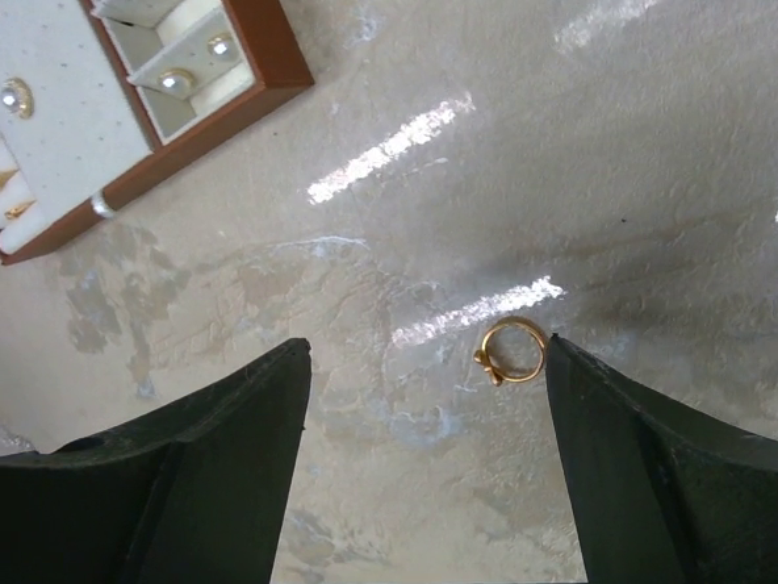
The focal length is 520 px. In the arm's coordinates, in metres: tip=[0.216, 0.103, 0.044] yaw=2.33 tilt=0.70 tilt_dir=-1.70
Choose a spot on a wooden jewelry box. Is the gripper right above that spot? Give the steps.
Wooden jewelry box: at (136, 65)
Where the gripper would land: (474, 308)
Offset right in the picture: about -0.124 m
Offset up in the picture: about 0.080 m
Picture right, in the arm's axes = (cos(yaw), sin(yaw)) = (cos(2.33), sin(2.33)) = (-0.688, 0.725)
Picture up, in the arm's axes = (-sin(yaw), cos(yaw)) = (-0.725, -0.688)
Move = offset right * picture right + offset up * picture up = -0.124 * (-0.688, 0.725) + 0.080 * (-0.725, -0.688) = (0.027, -0.145) m
Goal = tip + move = (0.216, 0.103) + (0.027, -0.145) = (0.243, -0.042) m
Distance to move = sqrt(0.027^2 + (-0.145)^2) = 0.147 m
Lined up (within 0.02 m)? 0.147 >= 0.02, so no
